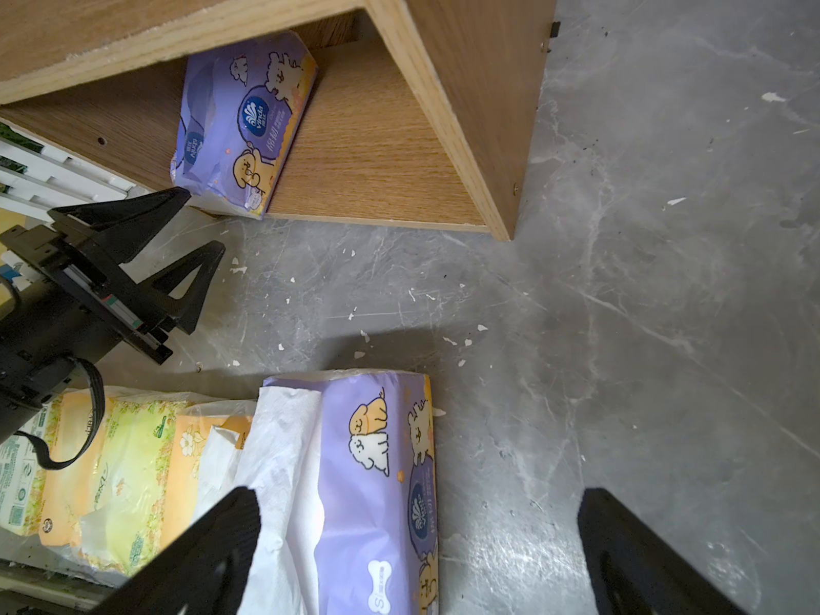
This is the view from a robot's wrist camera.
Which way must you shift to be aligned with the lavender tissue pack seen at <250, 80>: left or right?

left

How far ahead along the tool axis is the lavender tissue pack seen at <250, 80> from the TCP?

24.8 centimeters

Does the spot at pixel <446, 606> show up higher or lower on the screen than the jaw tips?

lower

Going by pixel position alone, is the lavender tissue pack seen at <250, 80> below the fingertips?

no

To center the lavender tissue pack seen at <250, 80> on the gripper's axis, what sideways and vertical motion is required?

12.9 centimeters left / 11.7 centimeters up

